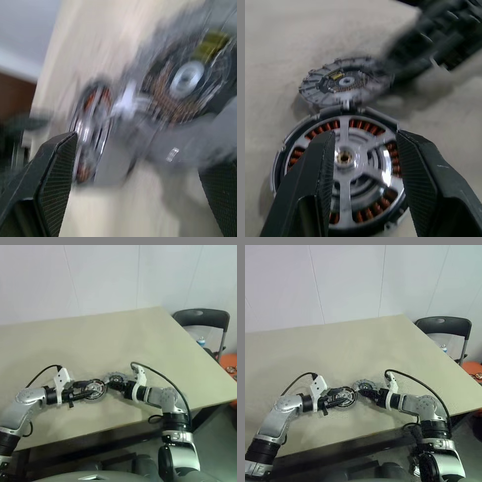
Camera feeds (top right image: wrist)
Range to the flat notched metal lid seen at x=340, y=85?
A. 10.0 cm
B. 17.2 cm
Answer: B. 17.2 cm
How far is the spot at pixel x=310, y=120 from where the picture was taken?
A. 7.9 cm
B. 11.4 cm
C. 16.5 cm
Answer: C. 16.5 cm
I'm wondering how far the flat notched metal lid seen at x=340, y=85 is from the spot at pixel x=360, y=120.
A. 2.1 cm
B. 0.5 cm
C. 4.2 cm
D. 1.0 cm
Answer: C. 4.2 cm
what is distance of the spot at pixel x=360, y=120 to the camera
A. 15.0 cm
B. 29.7 cm
C. 21.1 cm
Answer: A. 15.0 cm
Depth check: is the spot at pixel x=252, y=132 in front of the copper-wound round housing seen at x=343, y=170 from the camera's point of view?
A. No
B. Yes
Answer: A. No
Say whether the spot at pixel x=391, y=209 sits closer to the lens than the spot at pixel x=262, y=128 does.
A. Yes
B. No
Answer: A. Yes
The spot at pixel x=445, y=93 is it farther from camera than the spot at pixel x=247, y=175?
A. Yes
B. No
Answer: A. Yes
How far from the copper-wound round housing seen at x=343, y=170 is the spot at pixel x=252, y=132?
A. 1.9 cm
B. 8.6 cm
C. 4.0 cm
D. 0.9 cm
Answer: B. 8.6 cm
